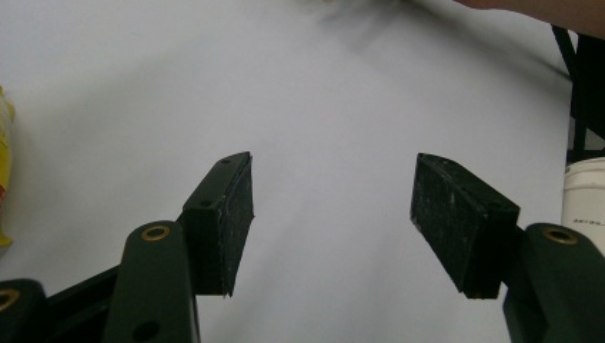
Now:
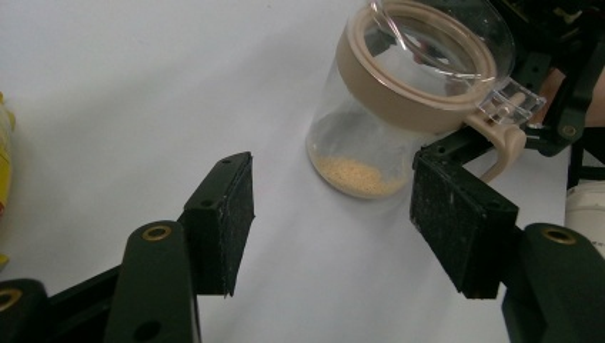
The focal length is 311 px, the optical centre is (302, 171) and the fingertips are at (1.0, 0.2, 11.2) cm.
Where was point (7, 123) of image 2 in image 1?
[7, 114]
